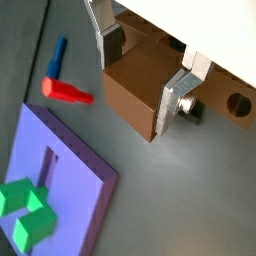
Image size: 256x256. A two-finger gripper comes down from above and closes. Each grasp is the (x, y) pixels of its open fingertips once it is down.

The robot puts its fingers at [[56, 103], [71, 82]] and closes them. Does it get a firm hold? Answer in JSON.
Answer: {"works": true}

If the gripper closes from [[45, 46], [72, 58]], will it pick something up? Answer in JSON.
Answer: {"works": false, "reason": "misses"}

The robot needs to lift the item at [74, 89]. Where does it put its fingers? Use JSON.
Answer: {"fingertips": [[61, 108], [65, 73]]}

